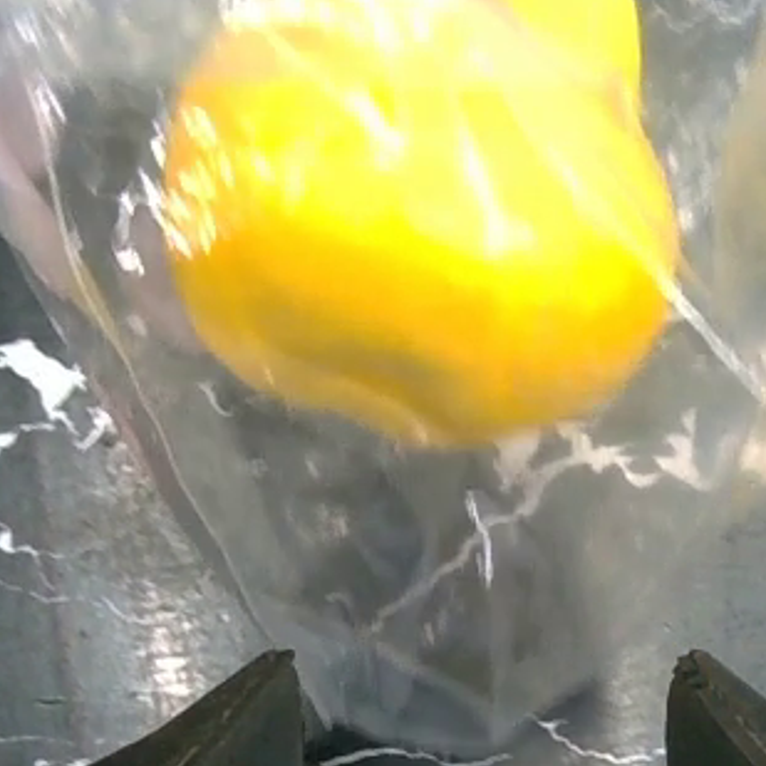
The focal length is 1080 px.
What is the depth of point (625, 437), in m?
0.202
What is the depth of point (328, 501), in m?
0.196
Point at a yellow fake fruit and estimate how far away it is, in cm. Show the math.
Pixel: (417, 211)
Edges: (299, 405), (527, 34)
Span in the image = sqrt((527 - 299)^2 + (405 - 34)^2) = 435 px
Actual span: about 6.1 cm
Distance = focal length * actual span / span in the image = 1080 * 6.1 / 435 = 15.1 cm
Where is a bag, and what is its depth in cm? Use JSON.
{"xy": [482, 206], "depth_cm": 13.9}
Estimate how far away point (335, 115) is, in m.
0.137
